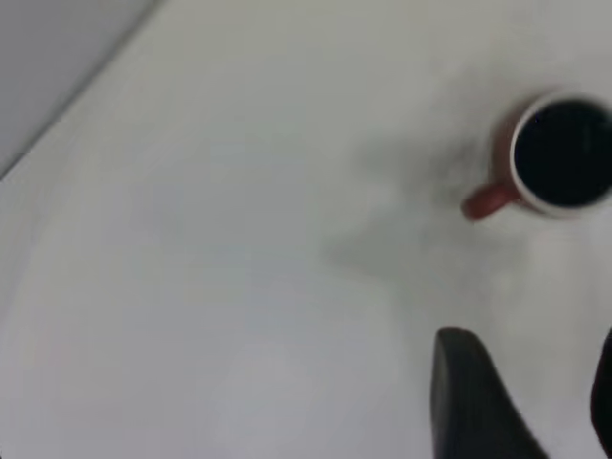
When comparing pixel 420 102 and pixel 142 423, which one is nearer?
pixel 420 102

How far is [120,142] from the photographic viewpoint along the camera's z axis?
0.556 metres

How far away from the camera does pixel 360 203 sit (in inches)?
20.16

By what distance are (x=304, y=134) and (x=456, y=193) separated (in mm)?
141

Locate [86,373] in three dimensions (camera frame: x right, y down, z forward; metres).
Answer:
(-0.229, 0.139, 0.600)

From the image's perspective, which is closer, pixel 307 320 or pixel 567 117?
pixel 567 117

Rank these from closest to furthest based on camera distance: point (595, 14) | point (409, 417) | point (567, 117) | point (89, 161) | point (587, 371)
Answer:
point (567, 117) → point (595, 14) → point (587, 371) → point (409, 417) → point (89, 161)

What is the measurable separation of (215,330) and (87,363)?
14.5 cm

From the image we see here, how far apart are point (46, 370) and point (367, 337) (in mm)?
338

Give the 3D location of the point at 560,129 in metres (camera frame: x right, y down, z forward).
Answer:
(0.180, -0.078, 0.429)

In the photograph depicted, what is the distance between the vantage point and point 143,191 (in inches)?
21.95

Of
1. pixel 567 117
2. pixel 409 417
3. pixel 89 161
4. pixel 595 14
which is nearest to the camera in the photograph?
pixel 567 117

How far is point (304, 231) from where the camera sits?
52.7 cm

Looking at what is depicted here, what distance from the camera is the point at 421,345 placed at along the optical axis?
1.697ft

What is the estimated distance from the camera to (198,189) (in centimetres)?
54.5

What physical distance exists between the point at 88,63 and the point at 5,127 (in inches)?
3.54

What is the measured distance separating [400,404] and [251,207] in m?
0.223

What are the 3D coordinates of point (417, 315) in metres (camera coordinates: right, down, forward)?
(0.092, 0.069, 0.514)

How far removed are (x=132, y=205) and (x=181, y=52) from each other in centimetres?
15.0

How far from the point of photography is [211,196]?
1.781 ft

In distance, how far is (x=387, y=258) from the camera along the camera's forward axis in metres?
0.514

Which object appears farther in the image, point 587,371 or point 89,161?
point 89,161

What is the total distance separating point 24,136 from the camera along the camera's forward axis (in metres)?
0.536
